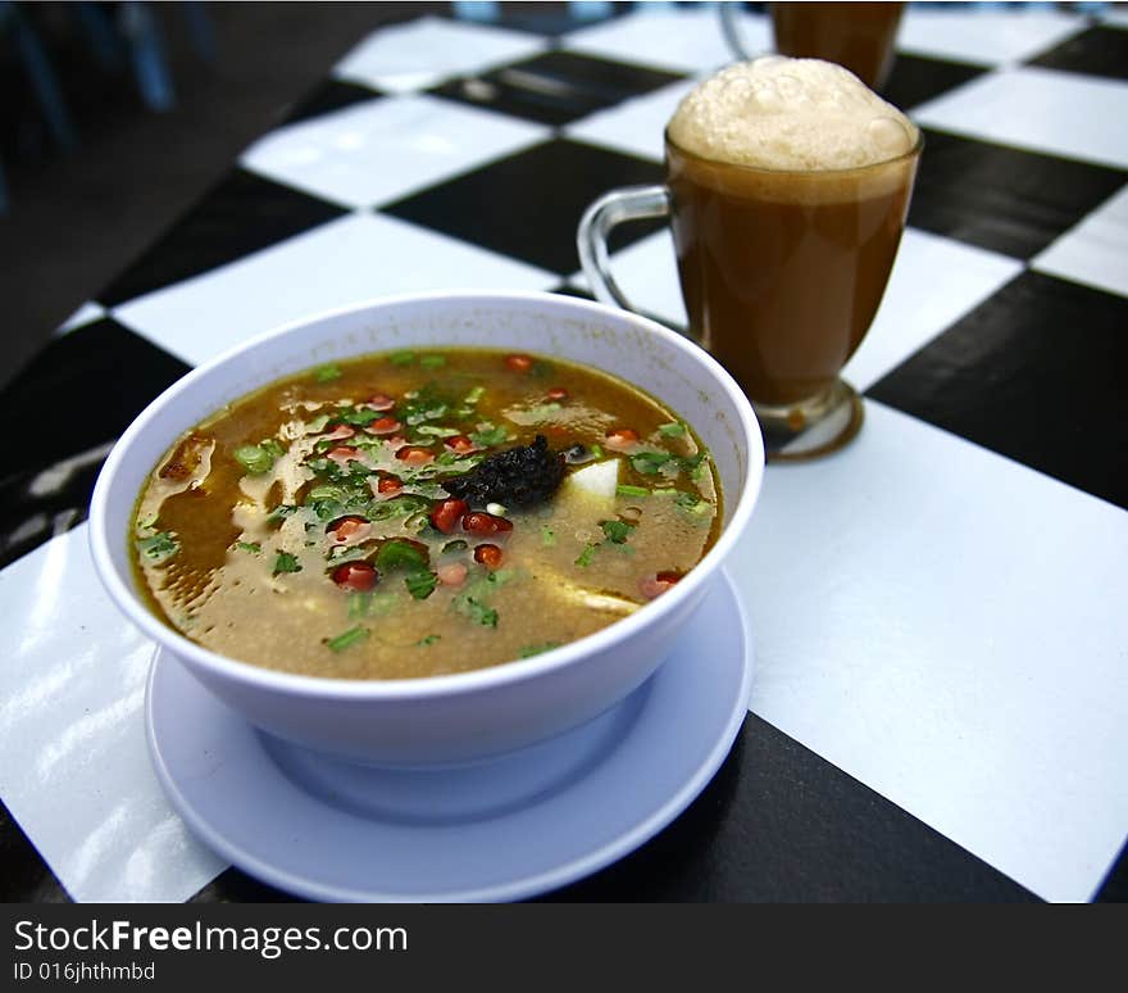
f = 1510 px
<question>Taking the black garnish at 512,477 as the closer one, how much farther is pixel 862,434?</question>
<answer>3.9 inches</answer>
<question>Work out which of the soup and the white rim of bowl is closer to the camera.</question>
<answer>the white rim of bowl</answer>
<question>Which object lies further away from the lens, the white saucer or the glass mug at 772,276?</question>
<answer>the glass mug</answer>
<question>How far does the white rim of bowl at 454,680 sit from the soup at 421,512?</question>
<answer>4.2 inches</answer>
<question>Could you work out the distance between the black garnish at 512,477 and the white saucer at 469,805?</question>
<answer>3.7 inches</answer>
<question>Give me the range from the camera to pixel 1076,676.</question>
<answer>15.6 inches</answer>
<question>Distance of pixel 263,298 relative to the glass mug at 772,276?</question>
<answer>9.4 inches</answer>
